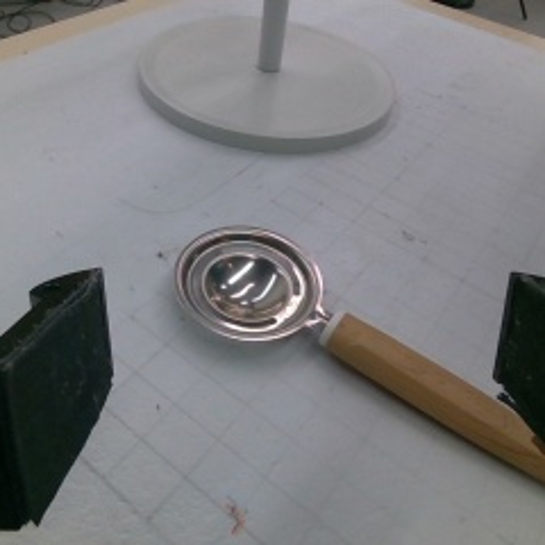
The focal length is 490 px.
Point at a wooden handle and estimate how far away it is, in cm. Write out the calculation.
Location: (418, 380)
Edge pixels: (450, 426), (474, 387)
Size in pixels = √((474 − 450)² + (426 − 387)²) = 46 px
Real size ≈ 1.9 cm
Depth = focal length × real size ÷ size in pixels = 490 × 1.9 ÷ 46 = 20.2 cm
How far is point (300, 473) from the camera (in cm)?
19.4
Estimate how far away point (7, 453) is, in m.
0.07
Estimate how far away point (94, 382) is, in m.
0.09
